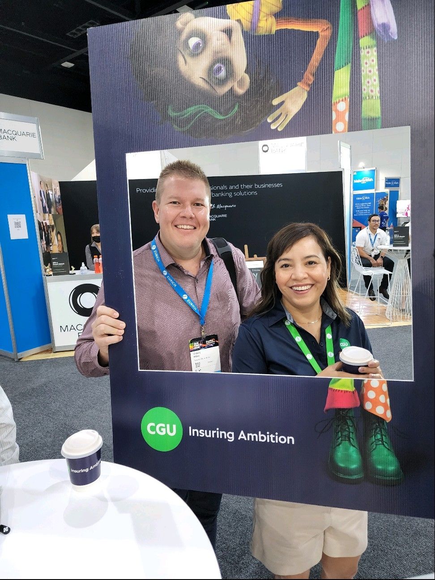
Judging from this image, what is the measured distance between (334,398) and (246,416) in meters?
0.21

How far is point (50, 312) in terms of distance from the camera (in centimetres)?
491

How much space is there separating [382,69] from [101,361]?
3.37ft

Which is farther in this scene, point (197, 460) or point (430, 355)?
point (197, 460)

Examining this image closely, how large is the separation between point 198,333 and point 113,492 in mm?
434

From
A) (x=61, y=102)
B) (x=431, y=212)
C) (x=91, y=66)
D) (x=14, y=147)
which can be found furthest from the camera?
(x=61, y=102)

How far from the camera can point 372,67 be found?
73 cm

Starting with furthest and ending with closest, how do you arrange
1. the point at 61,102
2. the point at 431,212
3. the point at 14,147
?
the point at 61,102
the point at 14,147
the point at 431,212

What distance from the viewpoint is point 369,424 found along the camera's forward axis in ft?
2.65

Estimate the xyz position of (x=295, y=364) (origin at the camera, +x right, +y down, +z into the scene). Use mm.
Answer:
(183, 177, 870)

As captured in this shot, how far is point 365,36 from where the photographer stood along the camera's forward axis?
72cm

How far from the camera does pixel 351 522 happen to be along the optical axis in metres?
1.00

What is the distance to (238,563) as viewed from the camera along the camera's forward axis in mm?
1631

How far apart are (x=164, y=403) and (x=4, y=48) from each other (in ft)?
26.2

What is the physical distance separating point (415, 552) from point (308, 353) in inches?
60.5

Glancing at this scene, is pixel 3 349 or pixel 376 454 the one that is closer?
pixel 376 454

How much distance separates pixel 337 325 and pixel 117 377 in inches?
22.2

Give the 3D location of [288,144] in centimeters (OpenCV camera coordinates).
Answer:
(15, -31, 80)

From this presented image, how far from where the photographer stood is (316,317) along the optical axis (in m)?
0.90

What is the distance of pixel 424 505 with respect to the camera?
81 centimetres

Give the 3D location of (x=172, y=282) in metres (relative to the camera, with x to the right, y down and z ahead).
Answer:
(-0.12, -0.02, 0.96)

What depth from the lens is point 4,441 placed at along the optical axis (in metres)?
1.54

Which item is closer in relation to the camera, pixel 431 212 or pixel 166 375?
pixel 431 212
